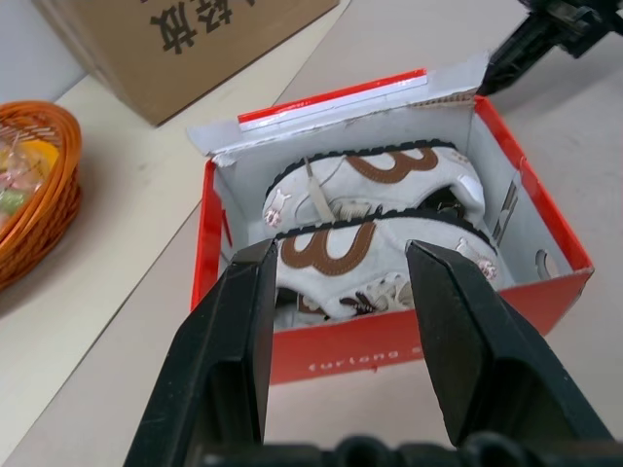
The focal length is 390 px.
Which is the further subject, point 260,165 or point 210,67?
point 210,67

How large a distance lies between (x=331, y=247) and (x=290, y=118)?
0.101 m

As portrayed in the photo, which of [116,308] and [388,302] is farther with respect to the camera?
[116,308]

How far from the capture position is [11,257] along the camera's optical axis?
0.323 meters

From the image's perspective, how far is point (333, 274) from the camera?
213 millimetres

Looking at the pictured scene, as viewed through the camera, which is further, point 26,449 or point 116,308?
point 116,308

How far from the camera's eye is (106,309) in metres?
0.319

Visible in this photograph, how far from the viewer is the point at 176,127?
46.3 centimetres

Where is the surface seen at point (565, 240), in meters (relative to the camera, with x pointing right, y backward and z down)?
(0.124, -0.183, 0.003)

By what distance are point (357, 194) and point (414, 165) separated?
0.041 meters

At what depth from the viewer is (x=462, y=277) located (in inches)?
2.93

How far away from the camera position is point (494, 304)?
0.223 ft

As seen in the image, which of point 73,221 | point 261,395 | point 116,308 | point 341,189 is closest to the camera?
point 261,395

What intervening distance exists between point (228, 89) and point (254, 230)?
10.36 inches

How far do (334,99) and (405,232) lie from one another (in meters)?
0.108

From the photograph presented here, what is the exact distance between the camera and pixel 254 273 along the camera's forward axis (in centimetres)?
7.5

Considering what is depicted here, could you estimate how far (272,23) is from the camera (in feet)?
1.647

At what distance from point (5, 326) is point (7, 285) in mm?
45

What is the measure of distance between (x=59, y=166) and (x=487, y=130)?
360 mm

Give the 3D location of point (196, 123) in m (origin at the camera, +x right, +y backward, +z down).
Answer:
(-0.138, -0.461, -0.136)

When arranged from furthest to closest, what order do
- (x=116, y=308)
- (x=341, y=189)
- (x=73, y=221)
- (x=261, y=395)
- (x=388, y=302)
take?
(x=73, y=221) → (x=116, y=308) → (x=341, y=189) → (x=388, y=302) → (x=261, y=395)

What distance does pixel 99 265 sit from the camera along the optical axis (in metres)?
0.352

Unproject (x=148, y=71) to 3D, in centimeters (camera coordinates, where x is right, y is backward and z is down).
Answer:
(-18.6, -43.3, -18.8)
